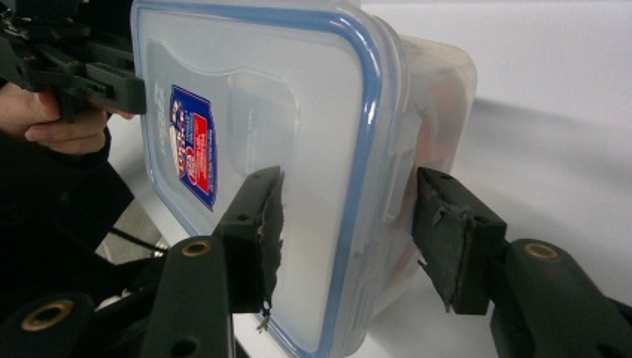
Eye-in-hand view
Give the pixel coordinates of the lid. Answer in JSON. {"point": [298, 112]}
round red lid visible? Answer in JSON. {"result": false}
I want to know how far the spot at 283,225 is from the camera. Measure in metres. Roughly is fine. Answer in JSON. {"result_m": 0.10}
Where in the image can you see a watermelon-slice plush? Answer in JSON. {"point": null}
So how far away from us is the spot at 119,142 in this picture? Measure in metres. Roughly is fine. Answer in JSON. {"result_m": 0.47}
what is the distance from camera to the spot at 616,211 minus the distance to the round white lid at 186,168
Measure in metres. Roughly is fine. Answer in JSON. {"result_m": null}
